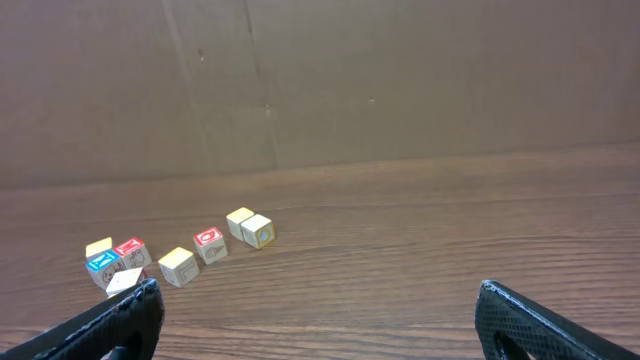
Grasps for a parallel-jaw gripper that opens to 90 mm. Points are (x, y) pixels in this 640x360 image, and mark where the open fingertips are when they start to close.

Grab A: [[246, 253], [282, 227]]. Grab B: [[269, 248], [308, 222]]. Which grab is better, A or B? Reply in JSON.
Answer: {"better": "A", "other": "misses"}

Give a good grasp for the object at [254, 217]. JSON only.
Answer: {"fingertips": [[226, 230], [279, 235]]}

